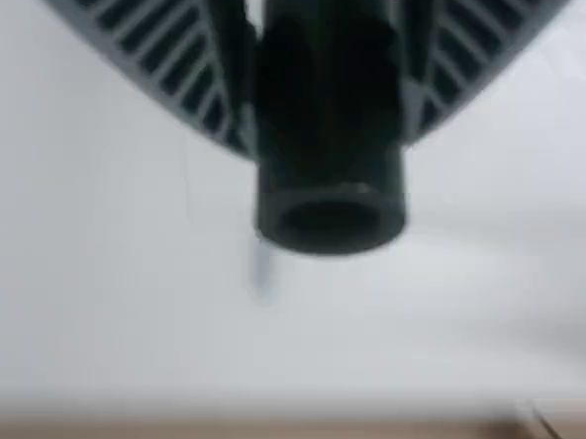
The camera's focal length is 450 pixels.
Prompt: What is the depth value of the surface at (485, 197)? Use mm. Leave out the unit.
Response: 292

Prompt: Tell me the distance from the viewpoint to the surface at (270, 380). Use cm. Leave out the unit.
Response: 29.4

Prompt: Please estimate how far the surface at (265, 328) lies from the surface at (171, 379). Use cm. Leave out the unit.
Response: 7.3

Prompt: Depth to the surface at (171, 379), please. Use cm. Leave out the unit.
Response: 30.2

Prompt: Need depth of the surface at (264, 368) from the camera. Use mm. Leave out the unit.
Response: 296

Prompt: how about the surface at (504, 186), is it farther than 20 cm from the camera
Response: Yes

